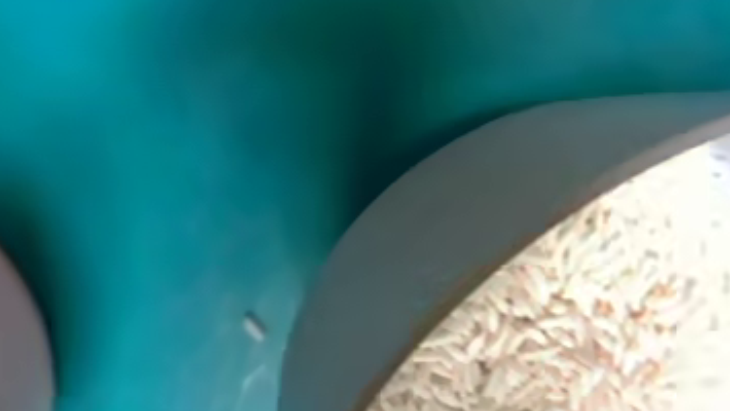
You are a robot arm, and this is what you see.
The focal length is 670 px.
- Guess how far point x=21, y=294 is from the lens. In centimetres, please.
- Roughly 14cm
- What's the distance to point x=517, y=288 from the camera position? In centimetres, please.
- Roughly 13cm
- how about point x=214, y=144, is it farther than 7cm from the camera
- Yes
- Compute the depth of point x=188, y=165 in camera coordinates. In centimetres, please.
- Roughly 14cm
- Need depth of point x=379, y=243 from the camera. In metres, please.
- Roughly 0.11m
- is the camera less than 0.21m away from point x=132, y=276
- Yes
